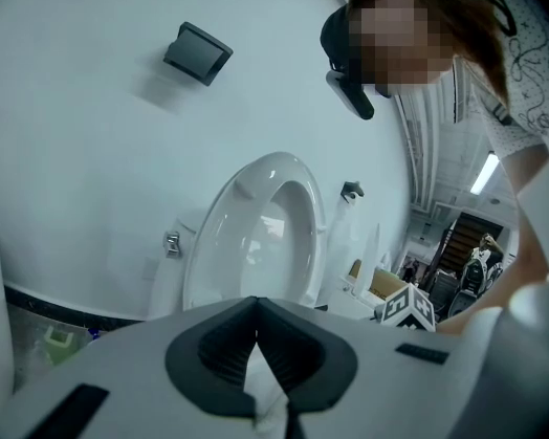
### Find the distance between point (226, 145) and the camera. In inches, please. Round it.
Approximately 20 inches.

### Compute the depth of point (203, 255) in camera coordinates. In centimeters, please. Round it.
It's about 21 centimeters away.

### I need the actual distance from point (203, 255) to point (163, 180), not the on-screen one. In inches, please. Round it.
I'd say 14 inches.

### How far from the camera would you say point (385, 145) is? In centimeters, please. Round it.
Maybe 144 centimeters.

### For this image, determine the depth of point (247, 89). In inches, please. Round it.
The camera is 19 inches from point (247, 89).

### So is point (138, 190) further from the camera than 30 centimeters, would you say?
yes

